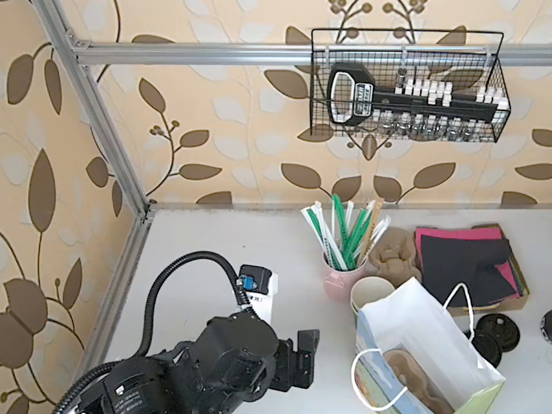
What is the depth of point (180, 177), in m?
1.205
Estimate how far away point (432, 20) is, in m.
0.890
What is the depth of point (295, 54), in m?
0.917
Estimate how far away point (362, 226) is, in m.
0.967
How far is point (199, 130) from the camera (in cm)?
109.4
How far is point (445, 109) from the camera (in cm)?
83.6
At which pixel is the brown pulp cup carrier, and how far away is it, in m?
(411, 373), 0.905 m
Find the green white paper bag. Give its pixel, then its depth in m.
(431, 383), 0.876 m
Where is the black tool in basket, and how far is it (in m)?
(352, 96), 0.857 m
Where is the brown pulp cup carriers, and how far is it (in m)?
(395, 260), 1.048 m
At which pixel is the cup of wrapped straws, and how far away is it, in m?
(344, 235), 0.990 m
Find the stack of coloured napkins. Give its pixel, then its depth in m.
(460, 267), 1.019 m
